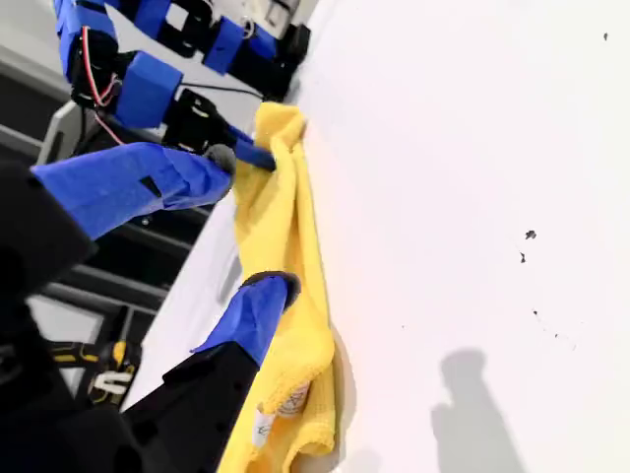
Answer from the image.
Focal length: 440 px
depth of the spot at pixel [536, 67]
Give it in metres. around 0.187 m
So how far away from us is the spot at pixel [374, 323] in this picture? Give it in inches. around 8.6 in
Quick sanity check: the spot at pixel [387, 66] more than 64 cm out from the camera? no
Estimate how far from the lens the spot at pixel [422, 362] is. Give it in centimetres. around 17.9 cm
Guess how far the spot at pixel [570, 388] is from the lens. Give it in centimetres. around 12.5 cm
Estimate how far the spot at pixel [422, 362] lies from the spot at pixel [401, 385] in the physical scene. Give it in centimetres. around 1.5 cm
